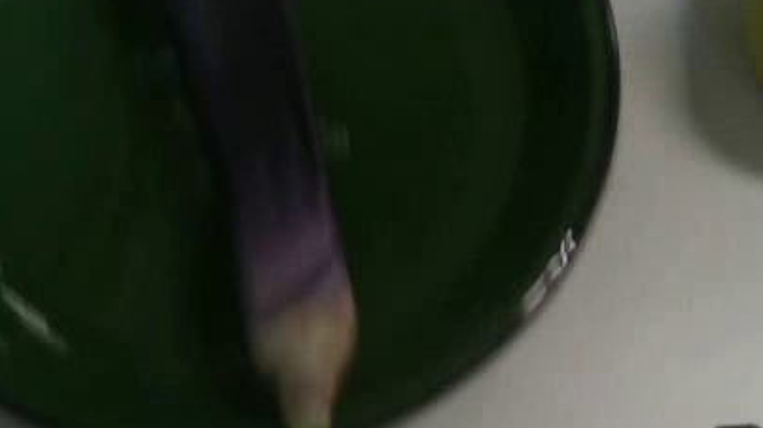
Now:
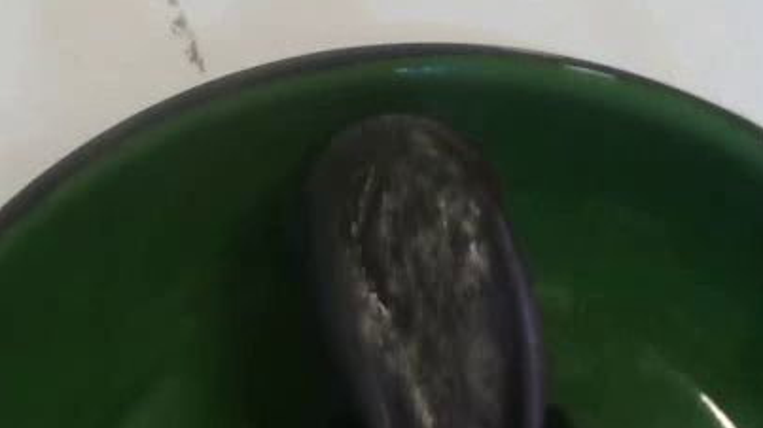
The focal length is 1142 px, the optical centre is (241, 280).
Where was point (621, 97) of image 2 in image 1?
out of view
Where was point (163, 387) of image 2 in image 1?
out of view
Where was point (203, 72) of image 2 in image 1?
out of view
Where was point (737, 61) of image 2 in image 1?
out of view
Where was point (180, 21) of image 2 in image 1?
out of view
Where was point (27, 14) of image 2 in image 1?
out of view
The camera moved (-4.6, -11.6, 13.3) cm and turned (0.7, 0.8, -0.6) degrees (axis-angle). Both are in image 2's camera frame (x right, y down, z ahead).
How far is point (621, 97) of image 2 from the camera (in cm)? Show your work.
Match in image 1: out of view, so can't triangulate
Estimated depth ≈ 22.3 cm
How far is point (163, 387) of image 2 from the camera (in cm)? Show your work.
Match in image 1: out of view, so can't triangulate
Estimated depth ≈ 22.7 cm
